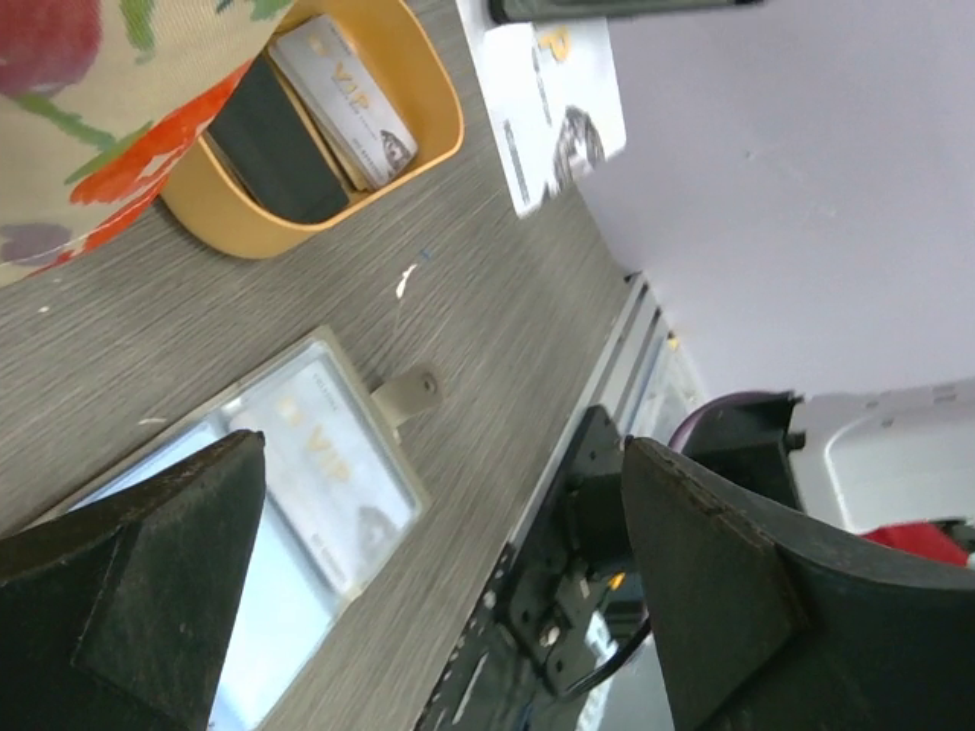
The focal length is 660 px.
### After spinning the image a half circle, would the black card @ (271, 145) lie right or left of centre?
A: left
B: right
B

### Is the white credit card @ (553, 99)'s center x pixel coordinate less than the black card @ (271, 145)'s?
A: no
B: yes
A

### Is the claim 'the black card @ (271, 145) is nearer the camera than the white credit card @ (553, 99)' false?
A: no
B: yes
B

